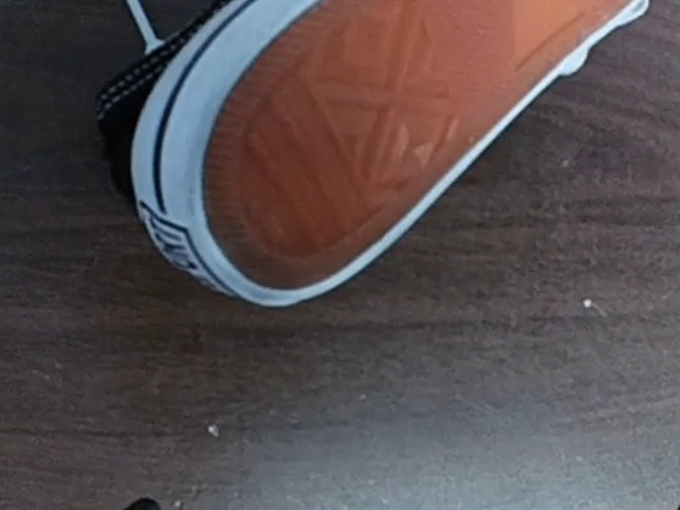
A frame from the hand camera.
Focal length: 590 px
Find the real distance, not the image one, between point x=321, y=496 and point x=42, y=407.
8.8 cm
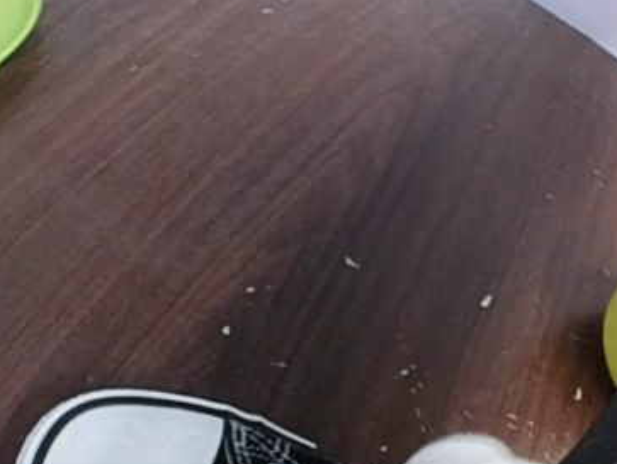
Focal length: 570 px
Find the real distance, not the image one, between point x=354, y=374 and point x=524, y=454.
8.3 cm
